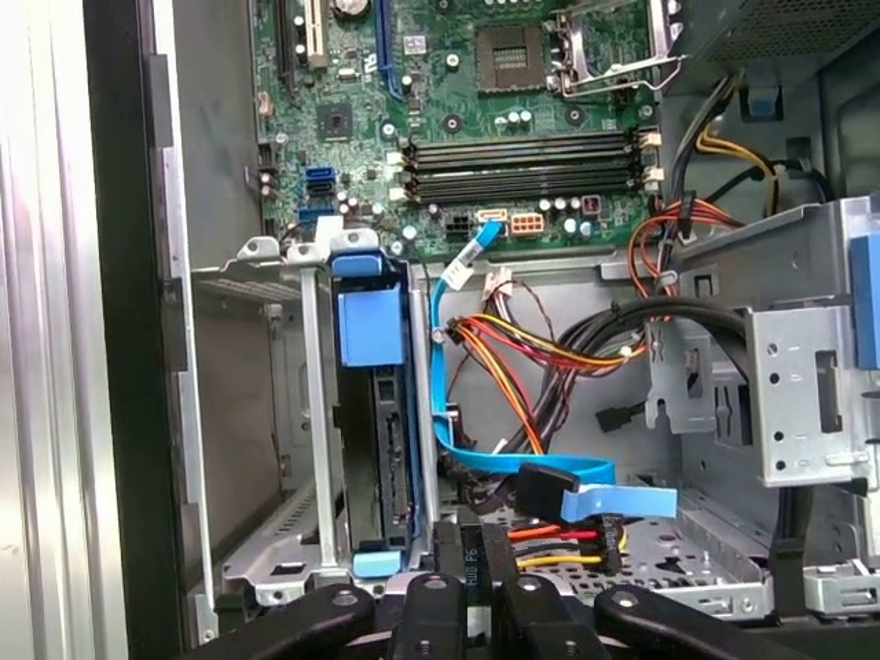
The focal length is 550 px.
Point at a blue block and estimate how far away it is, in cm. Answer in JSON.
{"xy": [371, 316], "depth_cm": 19.4}
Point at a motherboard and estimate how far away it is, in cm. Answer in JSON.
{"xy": [420, 120], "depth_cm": 33.6}
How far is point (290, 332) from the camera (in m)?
0.350
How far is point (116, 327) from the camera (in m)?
0.178
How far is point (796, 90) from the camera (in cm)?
34.3
